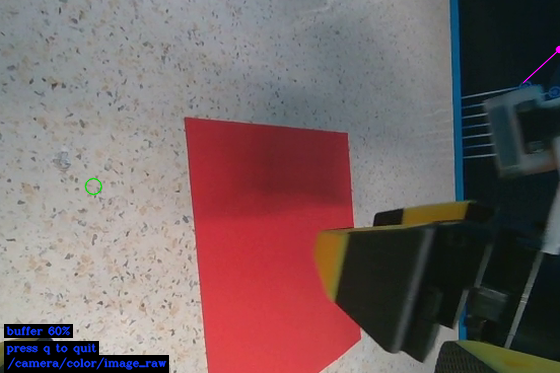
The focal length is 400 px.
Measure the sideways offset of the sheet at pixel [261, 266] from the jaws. Right 0.4 in
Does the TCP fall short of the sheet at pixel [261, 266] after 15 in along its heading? No
